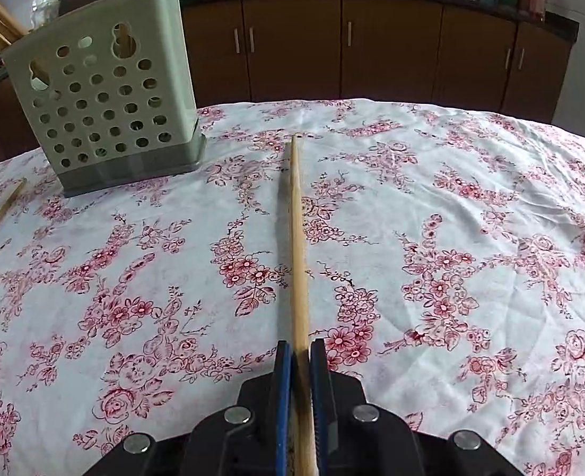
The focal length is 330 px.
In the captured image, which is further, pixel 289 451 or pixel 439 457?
pixel 289 451

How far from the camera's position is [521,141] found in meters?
0.271

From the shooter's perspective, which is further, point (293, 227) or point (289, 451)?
point (293, 227)

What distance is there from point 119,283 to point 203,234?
0.181ft

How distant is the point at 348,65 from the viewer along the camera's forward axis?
1.184m

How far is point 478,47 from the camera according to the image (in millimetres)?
1057

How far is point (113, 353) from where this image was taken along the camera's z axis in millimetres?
128

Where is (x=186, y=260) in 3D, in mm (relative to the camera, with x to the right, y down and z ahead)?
(-56, 11, 167)

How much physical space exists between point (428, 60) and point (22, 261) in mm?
1437

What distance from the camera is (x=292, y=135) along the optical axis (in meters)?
0.262

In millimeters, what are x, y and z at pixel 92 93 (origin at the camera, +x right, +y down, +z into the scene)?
(-133, -100, 175)

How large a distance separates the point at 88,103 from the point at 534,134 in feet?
1.403

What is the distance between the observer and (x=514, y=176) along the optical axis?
221mm

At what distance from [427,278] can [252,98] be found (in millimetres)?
1310

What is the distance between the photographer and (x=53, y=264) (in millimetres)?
172

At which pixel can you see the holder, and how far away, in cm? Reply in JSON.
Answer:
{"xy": [110, 104], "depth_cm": 18.4}

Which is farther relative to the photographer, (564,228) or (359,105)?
(359,105)

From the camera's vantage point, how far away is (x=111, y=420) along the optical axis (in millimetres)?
104
